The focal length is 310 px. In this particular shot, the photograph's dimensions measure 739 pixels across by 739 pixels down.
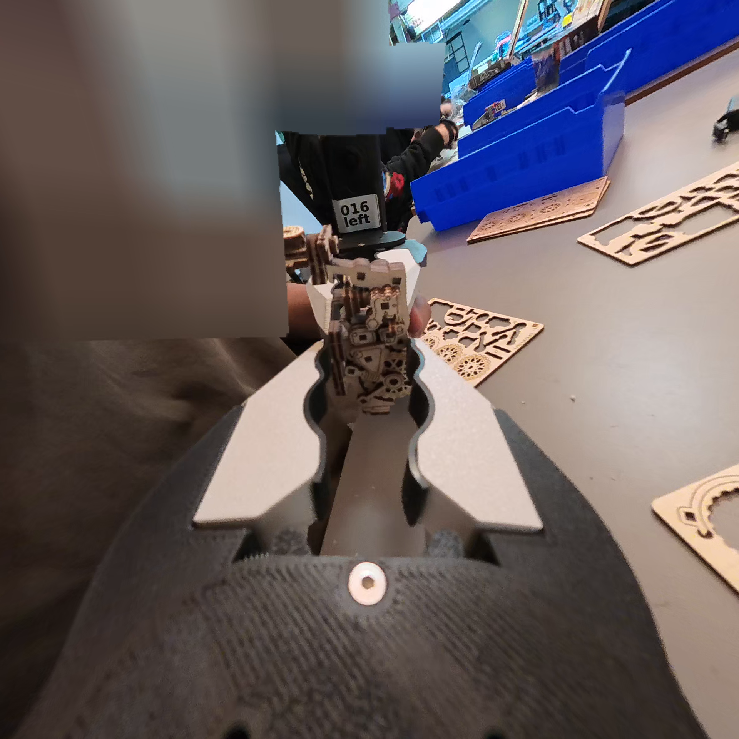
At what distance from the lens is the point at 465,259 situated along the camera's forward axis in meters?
0.450

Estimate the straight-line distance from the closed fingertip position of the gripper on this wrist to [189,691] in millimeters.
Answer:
128

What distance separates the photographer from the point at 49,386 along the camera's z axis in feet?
0.531

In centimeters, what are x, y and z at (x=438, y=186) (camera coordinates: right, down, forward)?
(11.7, -31.3, 53.0)

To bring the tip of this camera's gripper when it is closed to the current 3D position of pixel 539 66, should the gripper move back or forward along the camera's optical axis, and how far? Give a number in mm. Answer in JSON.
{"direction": "forward", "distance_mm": 766}

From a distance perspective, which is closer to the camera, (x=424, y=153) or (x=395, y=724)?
(x=395, y=724)

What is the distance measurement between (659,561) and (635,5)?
481.5cm

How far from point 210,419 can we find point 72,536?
0.339 feet

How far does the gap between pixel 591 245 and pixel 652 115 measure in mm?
408

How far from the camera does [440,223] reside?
1.923 ft

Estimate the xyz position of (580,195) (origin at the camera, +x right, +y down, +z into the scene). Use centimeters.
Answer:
(27.8, -22.9, 40.8)

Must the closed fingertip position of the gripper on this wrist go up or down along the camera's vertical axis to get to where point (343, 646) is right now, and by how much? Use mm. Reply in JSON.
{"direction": "down", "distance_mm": 53}

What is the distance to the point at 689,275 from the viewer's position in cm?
23.7

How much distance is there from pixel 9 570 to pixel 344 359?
0.550 ft

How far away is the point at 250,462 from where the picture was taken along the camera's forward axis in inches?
2.95

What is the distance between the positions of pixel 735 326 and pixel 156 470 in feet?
1.205

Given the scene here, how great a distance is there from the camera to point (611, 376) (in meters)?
0.207

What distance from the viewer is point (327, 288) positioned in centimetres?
18.3

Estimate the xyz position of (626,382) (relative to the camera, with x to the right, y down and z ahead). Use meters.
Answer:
(0.165, 0.009, 0.199)

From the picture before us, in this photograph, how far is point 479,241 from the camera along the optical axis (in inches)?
18.76

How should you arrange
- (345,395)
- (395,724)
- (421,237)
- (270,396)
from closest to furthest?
(395,724)
(270,396)
(345,395)
(421,237)

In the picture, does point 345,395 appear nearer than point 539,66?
Yes

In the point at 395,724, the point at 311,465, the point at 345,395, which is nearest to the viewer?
the point at 395,724

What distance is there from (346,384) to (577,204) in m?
0.427

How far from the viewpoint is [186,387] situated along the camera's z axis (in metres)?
0.233

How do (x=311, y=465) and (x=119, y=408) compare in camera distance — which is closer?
(x=311, y=465)

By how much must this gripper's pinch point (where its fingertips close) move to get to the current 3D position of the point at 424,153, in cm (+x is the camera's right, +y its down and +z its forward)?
(17.4, -67.0, 82.9)
